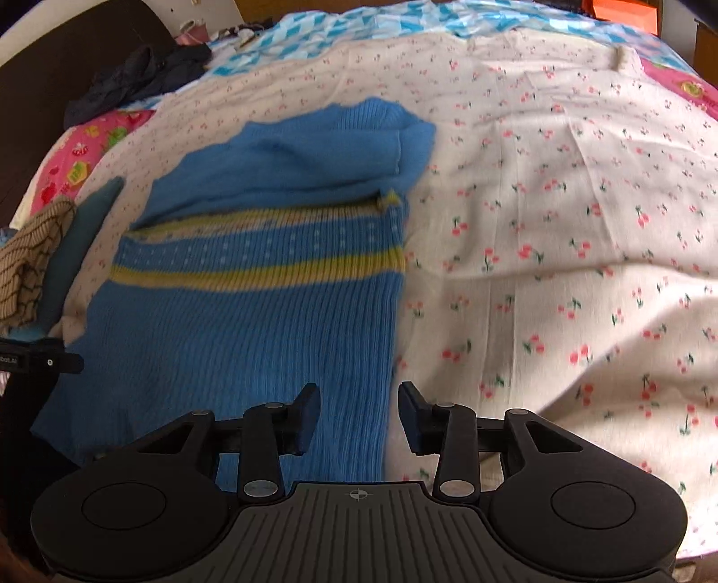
[request] Is the spot at (x=622, y=279) more than 30 cm from where the picture was taken? Return a boolean.
[reply] False
[request] What's the distance from my viewpoint to the spot at (x=346, y=260)?
[reply] 23.7 cm
[request] Estimate the camera's range to the spot at (x=595, y=320).
[reply] 15.3 cm
[request] What's the distance between the spot at (x=643, y=291) and the spot at (x=622, y=279)?
[reply] 2.1 cm
[request] Which is closest to the camera between the spot at (x=420, y=111) and the spot at (x=643, y=291)?
[reply] The spot at (x=643, y=291)
